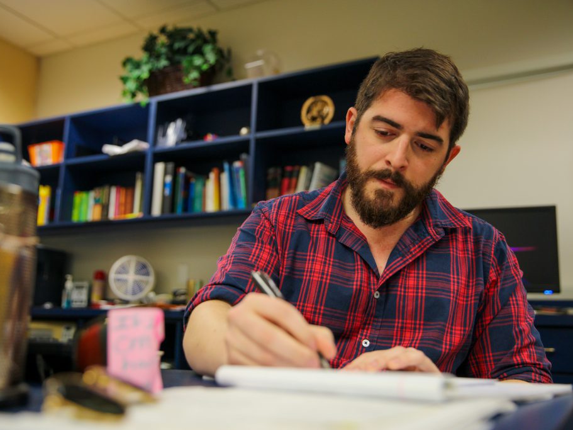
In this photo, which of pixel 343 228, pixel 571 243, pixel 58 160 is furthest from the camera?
pixel 58 160

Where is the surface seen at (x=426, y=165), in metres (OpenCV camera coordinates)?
(0.31, -0.11, 1.21)

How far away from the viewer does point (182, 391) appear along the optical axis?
0.48 m

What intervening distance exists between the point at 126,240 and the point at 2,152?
3125mm

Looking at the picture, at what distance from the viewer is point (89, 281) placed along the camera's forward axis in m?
3.60

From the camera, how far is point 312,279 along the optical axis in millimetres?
1134

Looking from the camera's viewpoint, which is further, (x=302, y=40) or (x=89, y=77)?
(x=89, y=77)

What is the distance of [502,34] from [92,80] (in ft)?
9.36

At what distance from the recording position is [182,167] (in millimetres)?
3282

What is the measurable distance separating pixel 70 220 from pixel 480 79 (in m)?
2.65

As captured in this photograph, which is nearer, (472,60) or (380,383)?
(380,383)

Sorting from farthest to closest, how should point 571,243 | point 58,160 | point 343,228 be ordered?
point 58,160 > point 571,243 > point 343,228

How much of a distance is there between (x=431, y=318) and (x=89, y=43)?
149 inches

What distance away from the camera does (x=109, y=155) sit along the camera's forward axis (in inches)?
130

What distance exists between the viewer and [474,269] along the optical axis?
1.15 m

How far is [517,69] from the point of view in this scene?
271 centimetres

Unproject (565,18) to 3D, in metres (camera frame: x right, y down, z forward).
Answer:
(1.37, -0.97, 2.66)

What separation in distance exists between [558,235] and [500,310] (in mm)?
1688

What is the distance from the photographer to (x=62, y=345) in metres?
0.61

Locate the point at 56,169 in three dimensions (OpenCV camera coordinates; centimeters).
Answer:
(-158, -32, 366)

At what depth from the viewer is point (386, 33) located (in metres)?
3.08

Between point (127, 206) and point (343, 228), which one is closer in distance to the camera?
point (343, 228)

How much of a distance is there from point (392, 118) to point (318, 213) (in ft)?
0.87
